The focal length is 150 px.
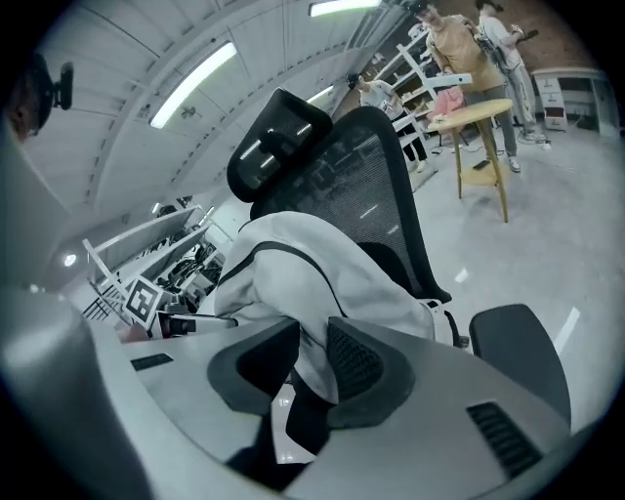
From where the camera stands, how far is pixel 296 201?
1.433 feet

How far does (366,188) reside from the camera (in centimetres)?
31.9

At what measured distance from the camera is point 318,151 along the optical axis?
0.338 m

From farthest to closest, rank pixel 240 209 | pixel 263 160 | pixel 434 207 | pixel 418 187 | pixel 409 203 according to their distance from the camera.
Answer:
pixel 240 209 > pixel 418 187 > pixel 434 207 > pixel 263 160 > pixel 409 203

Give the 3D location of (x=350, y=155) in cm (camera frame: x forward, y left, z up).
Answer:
(30.7, -8.5, 21.0)

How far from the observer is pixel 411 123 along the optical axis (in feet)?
4.118

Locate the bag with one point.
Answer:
(304, 274)

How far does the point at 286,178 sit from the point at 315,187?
0.337ft

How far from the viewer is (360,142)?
11.05 inches

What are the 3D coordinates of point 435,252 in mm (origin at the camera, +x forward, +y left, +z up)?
(916, -905, -51)

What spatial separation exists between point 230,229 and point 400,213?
6.221m

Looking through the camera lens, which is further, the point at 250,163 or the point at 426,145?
the point at 426,145

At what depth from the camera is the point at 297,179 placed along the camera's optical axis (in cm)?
40.5

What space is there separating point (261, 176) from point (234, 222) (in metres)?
5.759

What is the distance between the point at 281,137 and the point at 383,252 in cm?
38.9

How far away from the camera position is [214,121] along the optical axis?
2.046 meters

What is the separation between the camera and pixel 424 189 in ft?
4.683

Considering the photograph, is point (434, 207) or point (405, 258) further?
point (434, 207)
